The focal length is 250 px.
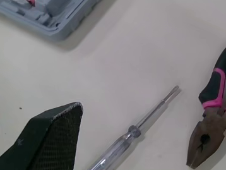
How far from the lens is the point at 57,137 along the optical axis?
7.8 centimetres

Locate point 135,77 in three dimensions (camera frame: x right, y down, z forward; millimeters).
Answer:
(25, -8, 262)

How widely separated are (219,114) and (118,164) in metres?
0.103

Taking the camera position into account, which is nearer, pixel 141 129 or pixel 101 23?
pixel 141 129

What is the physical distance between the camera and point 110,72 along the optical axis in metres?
0.270

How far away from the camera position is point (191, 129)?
224 millimetres

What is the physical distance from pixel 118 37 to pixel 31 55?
0.101m

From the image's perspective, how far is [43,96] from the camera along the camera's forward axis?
268 mm

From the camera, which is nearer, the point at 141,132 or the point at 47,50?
the point at 141,132

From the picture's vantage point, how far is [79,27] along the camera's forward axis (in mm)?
306

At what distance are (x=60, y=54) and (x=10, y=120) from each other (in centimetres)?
8.7

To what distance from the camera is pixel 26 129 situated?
0.245 feet

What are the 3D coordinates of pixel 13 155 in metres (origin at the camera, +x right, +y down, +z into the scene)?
(-0.025, 0.018, 0.066)

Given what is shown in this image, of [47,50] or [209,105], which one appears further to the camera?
[47,50]

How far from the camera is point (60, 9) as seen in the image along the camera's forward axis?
0.320 metres

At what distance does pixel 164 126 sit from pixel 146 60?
0.076m

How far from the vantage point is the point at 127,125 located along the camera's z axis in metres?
0.241

